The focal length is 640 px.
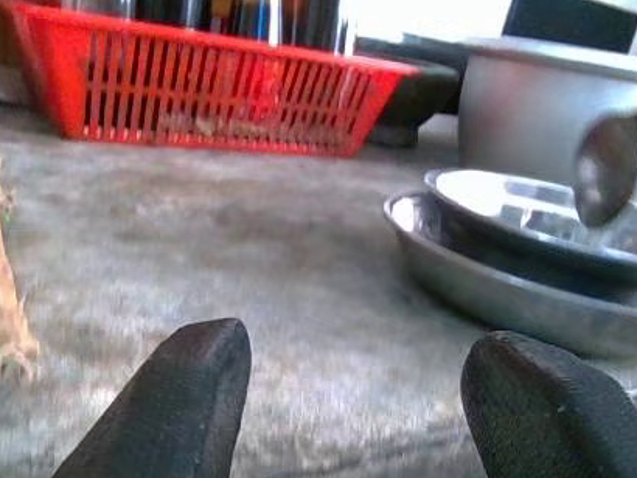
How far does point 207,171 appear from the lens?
43.2 cm

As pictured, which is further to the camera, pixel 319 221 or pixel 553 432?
pixel 319 221

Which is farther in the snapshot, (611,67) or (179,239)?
(611,67)

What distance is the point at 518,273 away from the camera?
255 millimetres

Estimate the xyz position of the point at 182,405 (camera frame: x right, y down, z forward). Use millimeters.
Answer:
(-15, 19, 70)

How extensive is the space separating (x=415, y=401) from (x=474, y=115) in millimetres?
433

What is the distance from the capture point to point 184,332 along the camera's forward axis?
0.327 ft

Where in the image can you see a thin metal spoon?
[612, 166]

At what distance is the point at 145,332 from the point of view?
8.10 inches

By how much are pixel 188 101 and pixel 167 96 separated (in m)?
0.017

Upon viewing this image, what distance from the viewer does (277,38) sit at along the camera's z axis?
0.509 m

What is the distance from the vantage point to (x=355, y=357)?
8.50 inches

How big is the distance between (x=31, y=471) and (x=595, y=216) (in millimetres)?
289

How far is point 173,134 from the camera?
47.6 centimetres

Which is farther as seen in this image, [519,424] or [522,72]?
[522,72]

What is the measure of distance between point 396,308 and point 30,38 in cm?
30.1

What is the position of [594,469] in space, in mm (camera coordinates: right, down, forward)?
(28, 23, 62)

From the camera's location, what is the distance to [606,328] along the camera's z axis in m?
0.235
